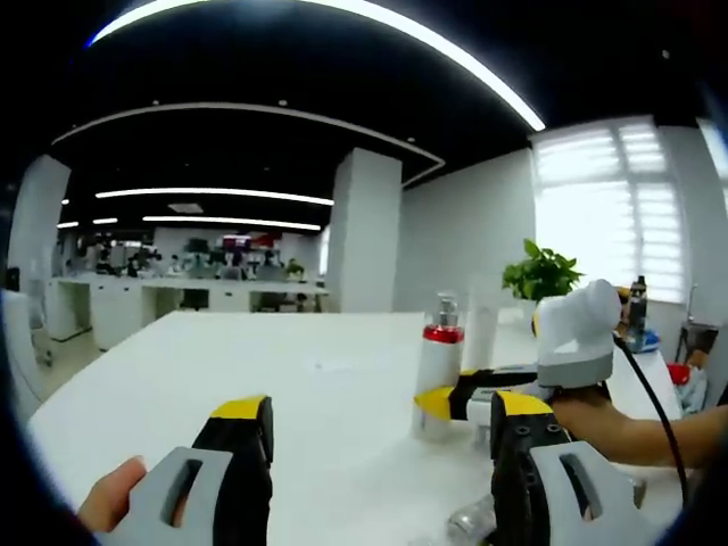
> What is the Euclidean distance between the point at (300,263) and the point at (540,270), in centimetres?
483.5 centimetres.
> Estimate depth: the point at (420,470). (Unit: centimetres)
17.7 centimetres.
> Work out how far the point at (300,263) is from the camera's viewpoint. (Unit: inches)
197.9 inches.
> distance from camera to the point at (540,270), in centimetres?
77.7 centimetres.
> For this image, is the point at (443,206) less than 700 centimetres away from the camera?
Yes.
